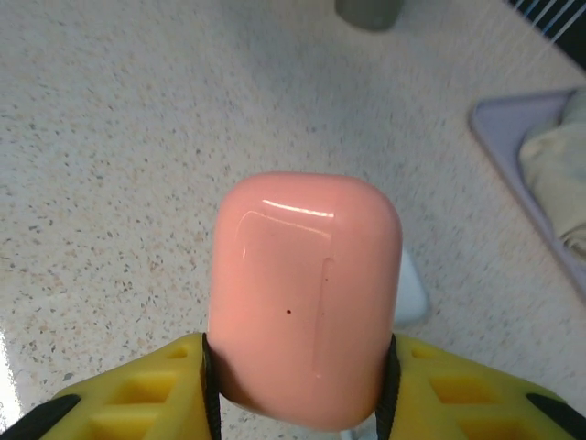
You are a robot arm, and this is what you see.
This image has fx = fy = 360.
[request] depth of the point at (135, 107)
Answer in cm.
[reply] around 29 cm
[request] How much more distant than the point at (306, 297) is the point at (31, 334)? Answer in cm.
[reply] around 13 cm
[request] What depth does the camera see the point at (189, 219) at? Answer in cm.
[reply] around 26 cm
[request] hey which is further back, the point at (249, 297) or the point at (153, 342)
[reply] the point at (153, 342)
